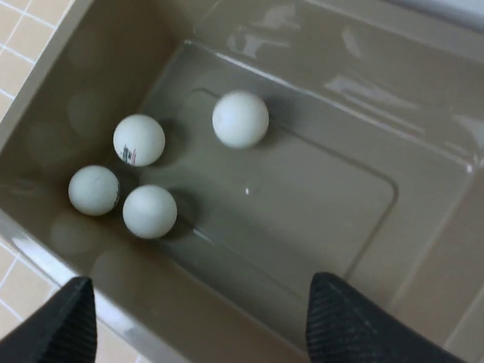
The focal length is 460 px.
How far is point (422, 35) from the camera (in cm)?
23.2
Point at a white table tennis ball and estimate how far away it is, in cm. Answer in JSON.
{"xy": [241, 114], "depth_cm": 31.0}
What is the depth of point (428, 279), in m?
0.267
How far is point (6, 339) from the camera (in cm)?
8.6
